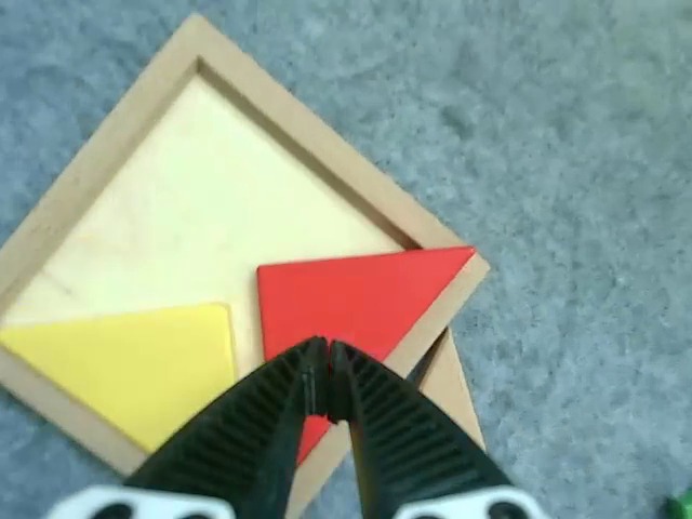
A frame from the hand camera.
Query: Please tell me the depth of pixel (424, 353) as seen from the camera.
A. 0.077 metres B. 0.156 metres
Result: B. 0.156 metres
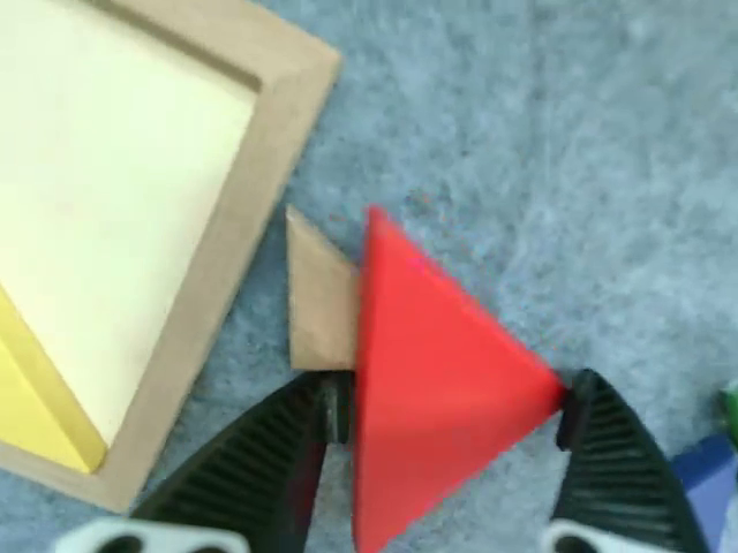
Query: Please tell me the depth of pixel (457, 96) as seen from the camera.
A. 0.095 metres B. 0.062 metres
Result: A. 0.095 metres
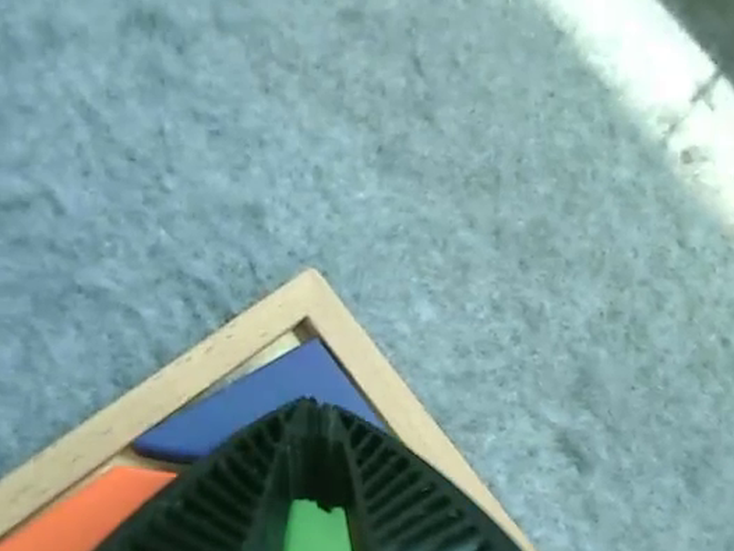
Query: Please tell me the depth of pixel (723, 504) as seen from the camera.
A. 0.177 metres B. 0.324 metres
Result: A. 0.177 metres
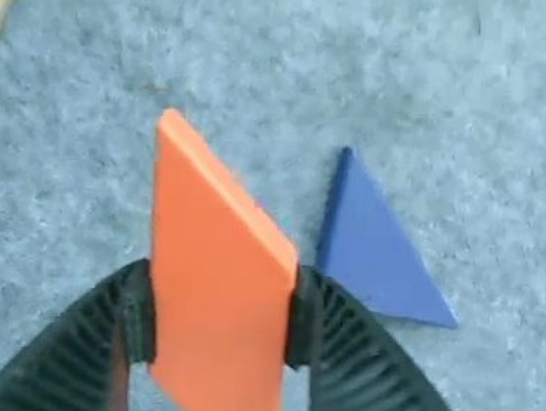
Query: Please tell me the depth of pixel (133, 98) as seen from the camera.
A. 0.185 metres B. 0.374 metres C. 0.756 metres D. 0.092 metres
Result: A. 0.185 metres
